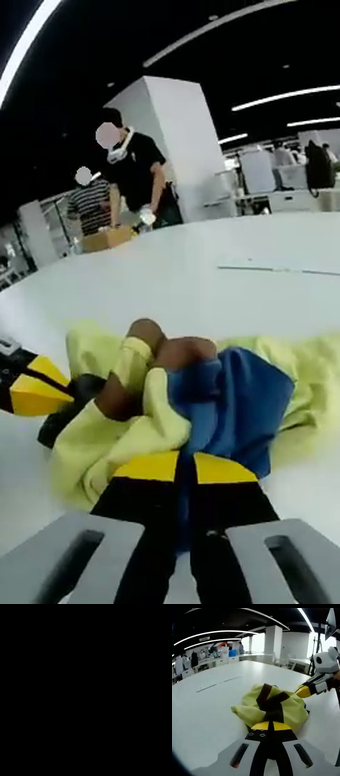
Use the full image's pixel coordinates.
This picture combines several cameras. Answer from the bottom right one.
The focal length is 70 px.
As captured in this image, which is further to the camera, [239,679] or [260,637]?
[260,637]

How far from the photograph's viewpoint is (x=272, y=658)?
3205mm

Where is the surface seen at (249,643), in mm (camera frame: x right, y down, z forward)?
(-718, -3938, 5231)

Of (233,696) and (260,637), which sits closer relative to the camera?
(233,696)

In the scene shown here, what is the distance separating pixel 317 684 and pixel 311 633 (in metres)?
4.771

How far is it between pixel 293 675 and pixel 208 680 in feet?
1.993

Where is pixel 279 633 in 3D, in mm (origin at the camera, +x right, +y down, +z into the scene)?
(1138, -3285, 3066)

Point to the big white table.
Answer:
[201,709]

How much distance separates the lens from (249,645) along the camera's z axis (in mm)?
5240

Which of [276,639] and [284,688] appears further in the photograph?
[276,639]

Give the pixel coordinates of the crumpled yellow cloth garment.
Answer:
(270,707)

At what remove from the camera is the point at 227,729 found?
0.510 feet

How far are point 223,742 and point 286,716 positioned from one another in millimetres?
145

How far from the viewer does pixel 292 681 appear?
1.264 ft

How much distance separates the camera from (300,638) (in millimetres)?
2878

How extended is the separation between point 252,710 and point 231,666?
2.448 feet

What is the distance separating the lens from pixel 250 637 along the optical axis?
15.422 ft

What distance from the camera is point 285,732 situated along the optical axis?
74 millimetres

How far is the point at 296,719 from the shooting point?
114 millimetres
